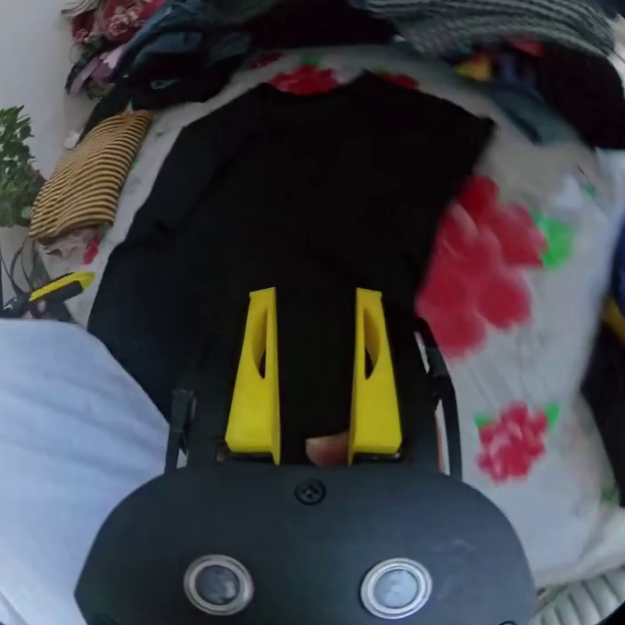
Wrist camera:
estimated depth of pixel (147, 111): 40.9 centimetres
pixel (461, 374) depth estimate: 19.8 centimetres
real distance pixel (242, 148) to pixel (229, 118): 9.8 centimetres
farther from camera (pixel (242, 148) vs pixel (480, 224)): Pixel (242, 148)
